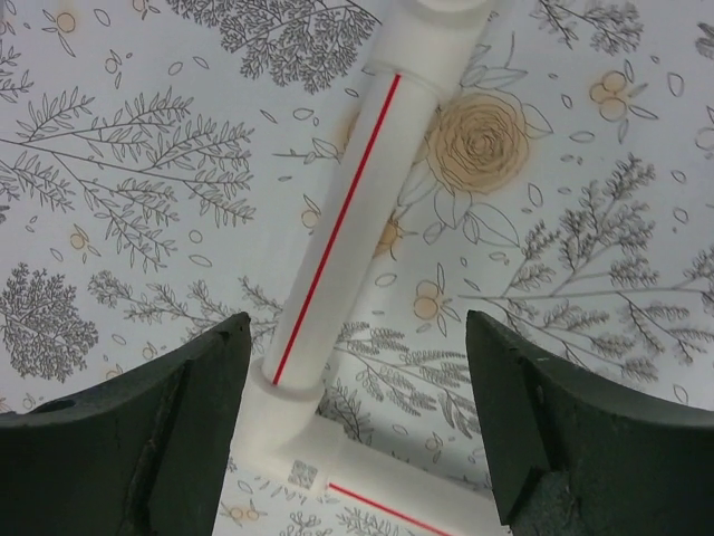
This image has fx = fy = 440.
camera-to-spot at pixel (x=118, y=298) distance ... 0.212 m
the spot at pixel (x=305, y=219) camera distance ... 0.191 m
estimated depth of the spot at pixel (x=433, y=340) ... 0.193 m
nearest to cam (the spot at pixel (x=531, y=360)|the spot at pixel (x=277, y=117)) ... the spot at pixel (x=531, y=360)
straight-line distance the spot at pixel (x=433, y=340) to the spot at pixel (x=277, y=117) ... 0.117 m
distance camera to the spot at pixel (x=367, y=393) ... 0.203 m
